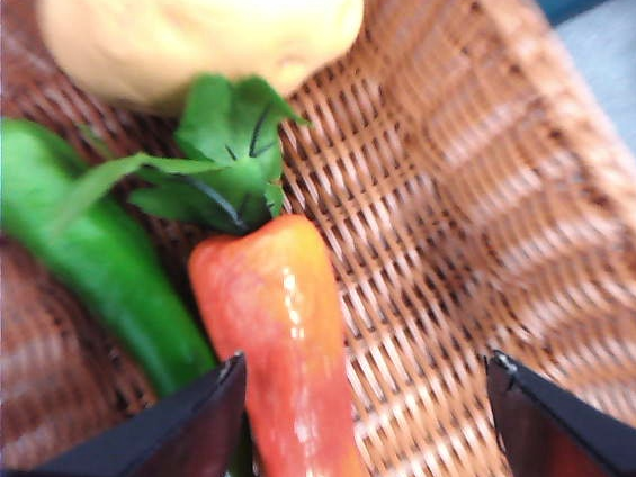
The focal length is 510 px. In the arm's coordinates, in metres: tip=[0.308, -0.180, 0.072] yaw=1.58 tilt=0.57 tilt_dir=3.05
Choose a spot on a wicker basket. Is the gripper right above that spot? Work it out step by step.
Wicker basket: pixel (472, 221)
Spot straight below the gripper: (360, 370)
Offset right in the image ≈ 0.040 m
Offset up in the image ≈ 0.053 m
Image right, in the arm's axes = (cos(yaw), sin(yaw)) = (cos(1.58), sin(1.58)) = (-0.009, 1.000)
Image up, in the arm's axes = (-sin(yaw), cos(yaw)) = (-1.000, -0.009)
Move = offset right * image right + offset up * image up = 0.040 * (-0.009, 1.000) + 0.053 * (-1.000, -0.009) = (-0.053, 0.040) m
Target = tip + move = (0.308, -0.180) + (-0.053, 0.040) = (0.255, -0.140) m
Length of the move = sqrt((-0.053)^2 + 0.040^2) = 0.066 m
Lined up (within 0.02 m)? 0.066 >= 0.02, so no
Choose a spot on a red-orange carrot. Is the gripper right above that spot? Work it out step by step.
Red-orange carrot: pixel (283, 368)
Spot straight below the gripper: (360, 370)
Offset right in the image ≈ -0.024 m
Offset up in the image ≈ 0.000 m
Image right, in the arm's axes = (cos(yaw), sin(yaw)) = (cos(1.58), sin(1.58)) = (-0.009, 1.000)
Image up, in the arm's axes = (-sin(yaw), cos(yaw)) = (-1.000, -0.009)
Move = offset right * image right + offset up * image up = -0.024 * (-0.009, 1.000) + 0.000 * (-1.000, -0.009) = (0.000, -0.024) m
Target = tip + move = (0.308, -0.180) + (0.000, -0.024) = (0.308, -0.204) m
Length of the move = sqrt(0.000^2 + (-0.024)^2) = 0.024 m
Lined up (within 0.02 m)? 0.024 >= 0.02, so no
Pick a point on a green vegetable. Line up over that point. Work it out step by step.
Green vegetable: pixel (100, 266)
Spot straight below the gripper: (360, 370)
Offset right in the image ≈ -0.077 m
Offset up in the image ≈ 0.030 m
Image right, in the arm's axes = (cos(yaw), sin(yaw)) = (cos(1.58), sin(1.58)) = (-0.009, 1.000)
Image up, in the arm's axes = (-sin(yaw), cos(yaw)) = (-1.000, -0.009)
Move = offset right * image right + offset up * image up = -0.077 * (-0.009, 1.000) + 0.030 * (-1.000, -0.009) = (-0.029, -0.077) m
Target = tip + move = (0.308, -0.180) + (-0.029, -0.077) = (0.279, -0.257) m
Length of the move = sqrt((-0.029)^2 + (-0.077)^2) = 0.082 m
Lined up before the move (within 0.02 m)? 0.082 >= 0.02, so no
